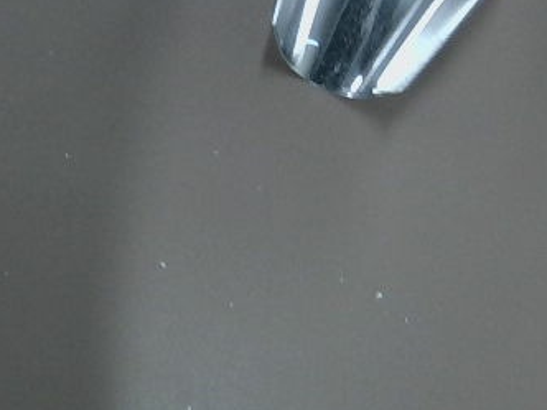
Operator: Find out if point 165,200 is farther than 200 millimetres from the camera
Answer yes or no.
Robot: yes
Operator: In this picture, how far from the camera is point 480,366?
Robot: about 371 millimetres
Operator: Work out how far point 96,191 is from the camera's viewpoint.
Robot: about 349 millimetres
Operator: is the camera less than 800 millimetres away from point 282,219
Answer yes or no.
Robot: yes
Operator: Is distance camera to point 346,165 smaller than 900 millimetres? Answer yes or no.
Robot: yes
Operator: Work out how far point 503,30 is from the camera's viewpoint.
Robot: about 361 millimetres
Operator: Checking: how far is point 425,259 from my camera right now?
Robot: about 365 millimetres
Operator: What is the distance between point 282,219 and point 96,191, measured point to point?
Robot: about 88 millimetres
